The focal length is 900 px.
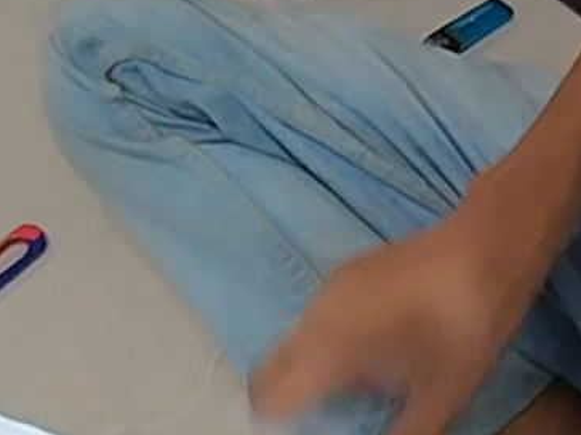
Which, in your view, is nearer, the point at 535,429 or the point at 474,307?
the point at 474,307

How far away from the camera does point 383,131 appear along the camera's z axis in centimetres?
47.2

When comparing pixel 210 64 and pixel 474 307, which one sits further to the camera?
pixel 210 64

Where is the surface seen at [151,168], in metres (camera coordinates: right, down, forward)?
(-0.075, -0.027, 0.485)

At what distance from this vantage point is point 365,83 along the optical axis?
48.0 cm

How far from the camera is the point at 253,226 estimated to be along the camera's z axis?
0.47 meters

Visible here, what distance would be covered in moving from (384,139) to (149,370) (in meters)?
0.18

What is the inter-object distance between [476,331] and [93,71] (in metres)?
0.25

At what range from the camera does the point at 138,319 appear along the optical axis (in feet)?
1.69

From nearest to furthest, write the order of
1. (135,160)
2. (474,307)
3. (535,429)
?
(474,307) → (535,429) → (135,160)

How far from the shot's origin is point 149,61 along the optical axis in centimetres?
47.4

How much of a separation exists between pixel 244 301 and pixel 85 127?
131mm

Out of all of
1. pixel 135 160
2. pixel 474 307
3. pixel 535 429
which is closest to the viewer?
pixel 474 307

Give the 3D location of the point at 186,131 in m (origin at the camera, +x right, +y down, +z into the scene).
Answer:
(-0.056, -0.046, 0.481)

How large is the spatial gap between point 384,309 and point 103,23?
0.756 feet

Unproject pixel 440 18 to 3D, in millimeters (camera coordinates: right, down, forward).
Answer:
(117, -155, 687)

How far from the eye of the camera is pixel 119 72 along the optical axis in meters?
0.48

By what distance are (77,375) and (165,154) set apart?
0.424 feet

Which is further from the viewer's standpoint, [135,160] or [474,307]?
[135,160]

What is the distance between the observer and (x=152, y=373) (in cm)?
49.9

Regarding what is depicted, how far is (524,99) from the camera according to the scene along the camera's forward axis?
1.607 ft

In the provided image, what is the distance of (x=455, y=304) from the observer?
0.36 metres

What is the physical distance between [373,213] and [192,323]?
12.4cm
